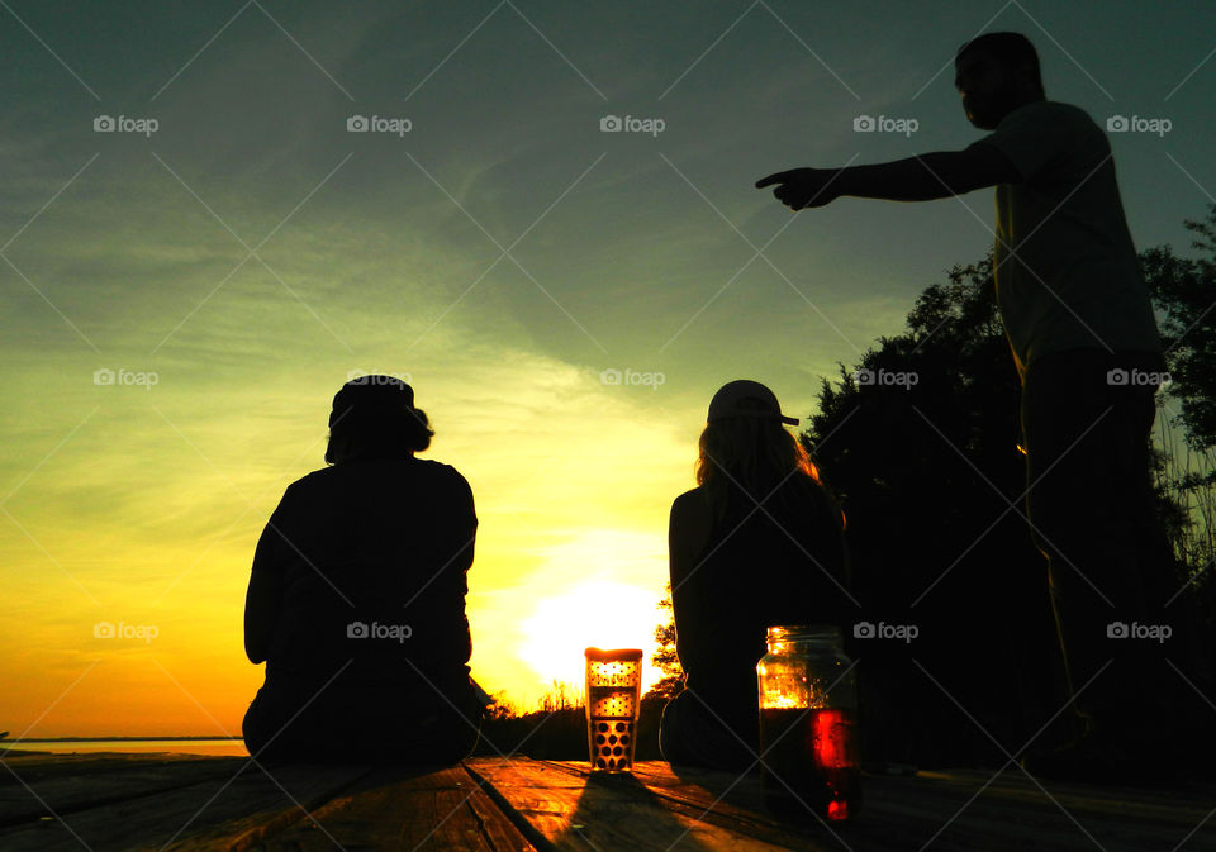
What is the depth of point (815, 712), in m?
1.485
